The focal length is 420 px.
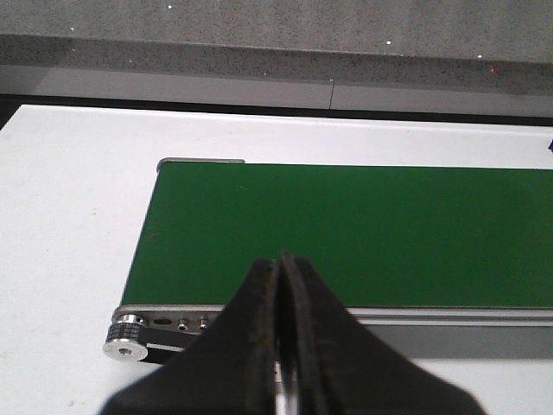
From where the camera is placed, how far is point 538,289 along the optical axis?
308 millimetres

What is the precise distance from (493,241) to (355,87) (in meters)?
0.283

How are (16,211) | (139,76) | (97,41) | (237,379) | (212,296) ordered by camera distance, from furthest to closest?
(139,76)
(97,41)
(16,211)
(212,296)
(237,379)

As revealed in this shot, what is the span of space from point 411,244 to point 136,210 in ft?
0.892

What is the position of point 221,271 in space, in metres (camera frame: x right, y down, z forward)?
(-0.041, 0.060, 0.309)

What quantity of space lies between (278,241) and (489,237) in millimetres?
169

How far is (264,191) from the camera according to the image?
1.218 ft

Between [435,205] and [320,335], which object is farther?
[435,205]

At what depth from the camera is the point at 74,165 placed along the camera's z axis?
48.4 cm

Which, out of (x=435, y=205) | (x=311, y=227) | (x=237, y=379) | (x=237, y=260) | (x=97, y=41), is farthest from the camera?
(x=97, y=41)

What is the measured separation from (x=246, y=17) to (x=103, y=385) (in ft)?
1.525

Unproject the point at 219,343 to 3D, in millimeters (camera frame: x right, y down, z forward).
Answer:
(-10, 27, 75)

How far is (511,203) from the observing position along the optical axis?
14.66 inches

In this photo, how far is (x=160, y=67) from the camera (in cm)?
53.4

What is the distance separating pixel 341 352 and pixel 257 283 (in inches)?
1.37

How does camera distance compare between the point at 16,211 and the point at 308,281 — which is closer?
the point at 308,281

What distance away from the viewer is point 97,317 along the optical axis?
1.148 ft

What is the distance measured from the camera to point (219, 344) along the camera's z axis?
7.4cm

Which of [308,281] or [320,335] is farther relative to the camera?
[308,281]

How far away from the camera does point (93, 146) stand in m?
0.511

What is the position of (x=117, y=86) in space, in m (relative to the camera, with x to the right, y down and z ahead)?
(-0.210, -0.133, 0.559)

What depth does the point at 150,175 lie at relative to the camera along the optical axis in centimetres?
47.7

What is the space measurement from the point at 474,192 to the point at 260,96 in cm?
29.8
